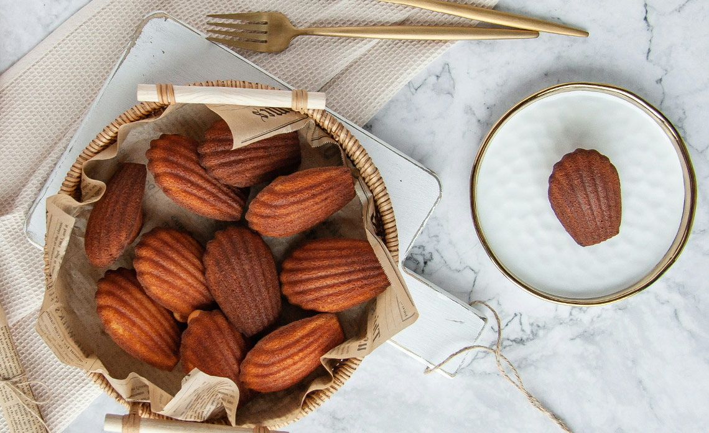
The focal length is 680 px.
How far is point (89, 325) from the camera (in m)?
0.441
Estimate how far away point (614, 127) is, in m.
0.487
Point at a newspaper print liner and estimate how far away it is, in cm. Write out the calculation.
Pixel: (201, 385)
Opposite edges: (48, 285), (397, 251)
Apparent span = √((397 − 48)² + (285 − 251)²) = 351 px
True span ≈ 21.7 cm
Depth = focal length × true span ÷ apparent span = 680 × 21.7 ÷ 351 = 42.0 cm
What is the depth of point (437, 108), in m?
0.504
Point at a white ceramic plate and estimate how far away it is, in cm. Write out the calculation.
Pixel: (535, 219)
Opposite edges: (474, 200), (693, 187)
Apparent span = √((693 − 474)² + (200 − 187)²) = 219 px
True span ≈ 15.8 cm
Depth = focal length × true span ÷ apparent span = 680 × 15.8 ÷ 219 = 49.1 cm
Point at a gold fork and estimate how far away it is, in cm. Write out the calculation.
Pixel: (283, 32)
Opposite edges: (207, 23), (536, 35)
Apparent span = √((536 − 207)² + (35 − 23)²) = 329 px
True span ≈ 22.8 cm
Depth = focal length × true span ÷ apparent span = 680 × 22.8 ÷ 329 = 47.1 cm
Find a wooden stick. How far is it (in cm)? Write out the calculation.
Pixel: (229, 96)
Opposite edges: (137, 91), (324, 100)
Apparent span = √((324 − 137)² + (100 − 91)²) = 187 px
True span ≈ 10.6 cm
Depth = focal length × true span ÷ apparent span = 680 × 10.6 ÷ 187 = 38.5 cm
